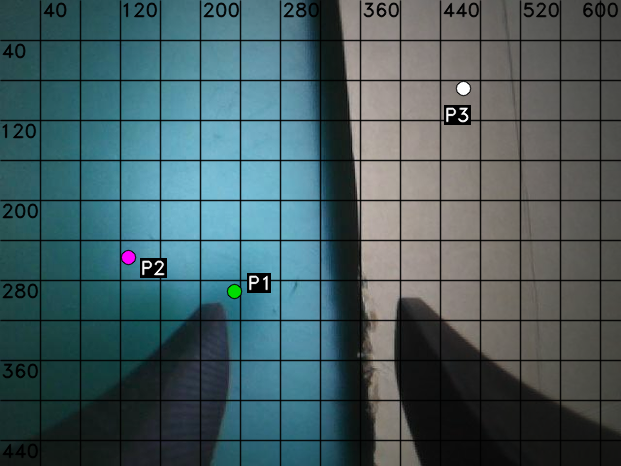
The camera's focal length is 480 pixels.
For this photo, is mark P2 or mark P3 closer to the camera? mark P2
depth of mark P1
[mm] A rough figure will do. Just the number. 174
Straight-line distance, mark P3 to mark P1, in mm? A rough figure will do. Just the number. 136
